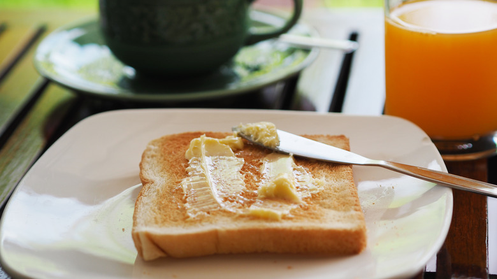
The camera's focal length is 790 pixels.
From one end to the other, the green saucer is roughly 15.0 centimetres.
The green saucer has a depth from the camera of 41.6 centimetres.
